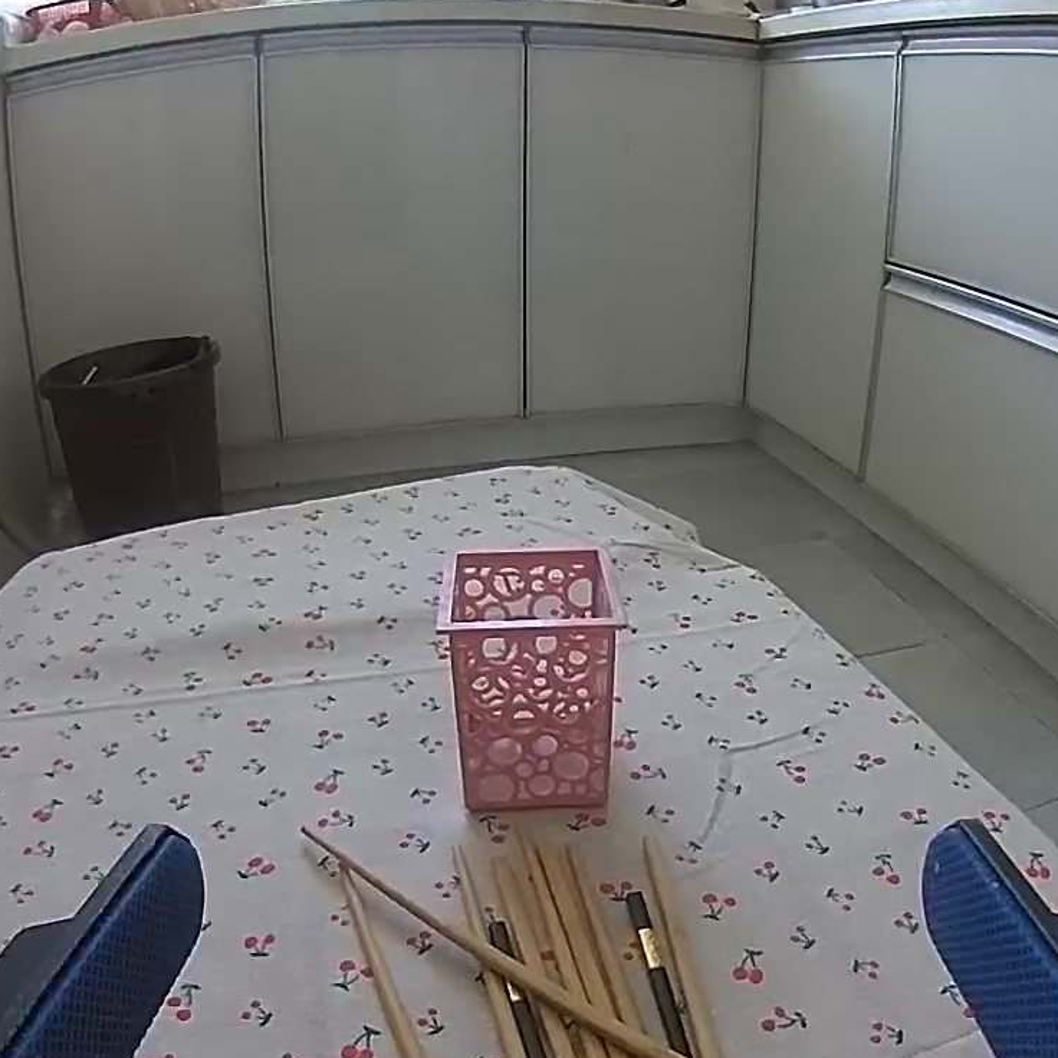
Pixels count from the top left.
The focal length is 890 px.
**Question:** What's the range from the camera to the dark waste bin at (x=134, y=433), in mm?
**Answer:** It's about 1027 millimeters away.

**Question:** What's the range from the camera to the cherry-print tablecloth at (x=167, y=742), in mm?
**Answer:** It's about 444 millimeters away.

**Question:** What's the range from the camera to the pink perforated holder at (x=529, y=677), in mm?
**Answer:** It's about 376 millimeters away.

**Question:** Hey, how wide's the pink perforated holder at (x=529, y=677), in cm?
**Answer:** About 7.0 centimeters across.

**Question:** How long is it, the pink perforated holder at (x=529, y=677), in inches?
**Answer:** 4.9 inches, roughly.

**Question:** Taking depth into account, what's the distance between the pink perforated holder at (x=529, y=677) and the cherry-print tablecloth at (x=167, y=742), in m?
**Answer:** Just about 0.218 meters.

